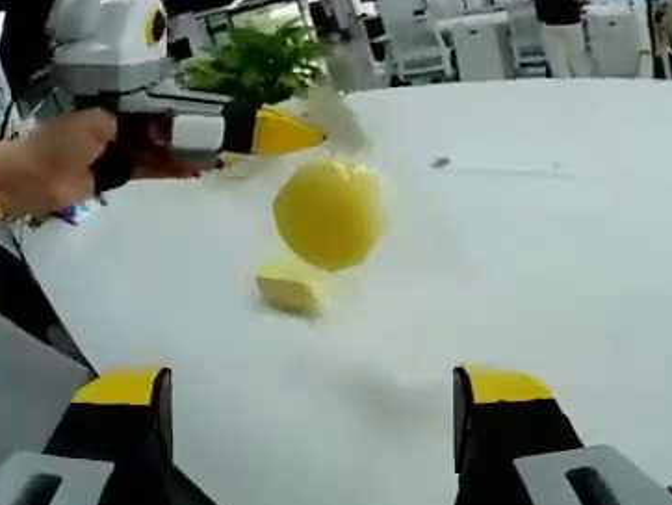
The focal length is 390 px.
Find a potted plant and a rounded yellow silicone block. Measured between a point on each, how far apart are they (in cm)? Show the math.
Potted plant: at (260, 67), depth ~ 86.4 cm
Rounded yellow silicone block: at (327, 207), depth ~ 26.0 cm
Offset across the image ~ 33.5 cm
Depth offset = 86.4 - 26.0 = 60.4 cm
Distance = sqrt(offset across the image**2 + depth offset**2) = sqrt(33.5**2 + 60.4**2) = 69.1 cm
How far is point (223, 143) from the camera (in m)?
0.235
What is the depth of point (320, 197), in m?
0.260
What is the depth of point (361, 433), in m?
0.270
